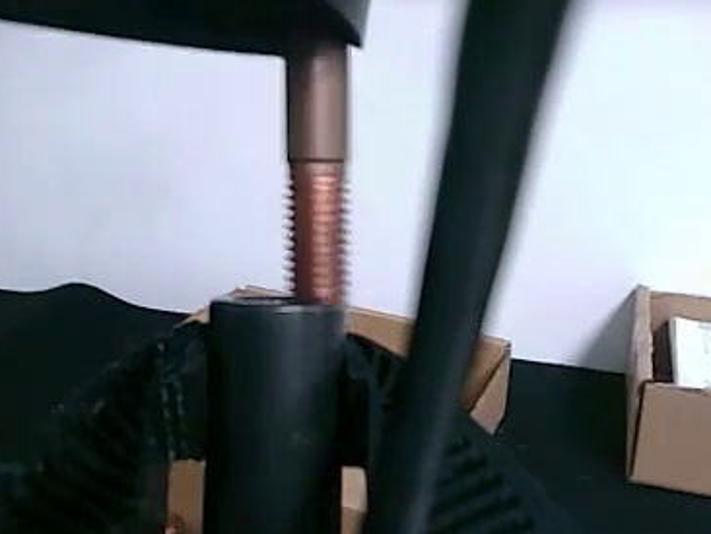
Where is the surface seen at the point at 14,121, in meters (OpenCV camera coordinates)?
(-0.214, -0.092, 0.540)

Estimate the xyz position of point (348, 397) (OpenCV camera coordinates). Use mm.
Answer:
(-1, 18, 123)

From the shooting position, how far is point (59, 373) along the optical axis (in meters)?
0.469

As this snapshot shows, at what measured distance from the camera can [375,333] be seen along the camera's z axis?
1.491 feet

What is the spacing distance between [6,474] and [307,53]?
0.219 ft

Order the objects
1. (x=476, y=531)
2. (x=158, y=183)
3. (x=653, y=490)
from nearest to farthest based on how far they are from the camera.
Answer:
(x=476, y=531) → (x=653, y=490) → (x=158, y=183)

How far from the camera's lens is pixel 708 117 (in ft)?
1.453

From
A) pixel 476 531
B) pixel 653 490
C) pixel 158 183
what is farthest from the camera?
pixel 158 183

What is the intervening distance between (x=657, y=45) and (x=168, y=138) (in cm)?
27.6

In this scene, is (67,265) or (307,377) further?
(67,265)

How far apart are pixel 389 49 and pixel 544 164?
104 mm

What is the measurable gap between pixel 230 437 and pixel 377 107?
14.99 inches

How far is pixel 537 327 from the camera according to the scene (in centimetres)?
49.9

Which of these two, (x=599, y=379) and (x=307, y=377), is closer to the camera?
(x=307, y=377)

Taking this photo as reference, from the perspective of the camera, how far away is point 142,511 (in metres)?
0.093

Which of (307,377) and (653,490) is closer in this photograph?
(307,377)

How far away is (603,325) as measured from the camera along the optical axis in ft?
1.607

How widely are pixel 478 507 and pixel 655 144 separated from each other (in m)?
0.395

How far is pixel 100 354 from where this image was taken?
1.607 feet

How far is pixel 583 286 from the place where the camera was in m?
0.486

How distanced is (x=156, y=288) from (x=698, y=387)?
328mm

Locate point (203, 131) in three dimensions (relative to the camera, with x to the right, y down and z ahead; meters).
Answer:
(-0.090, -0.080, 0.512)

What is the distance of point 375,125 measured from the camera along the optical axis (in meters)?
0.487
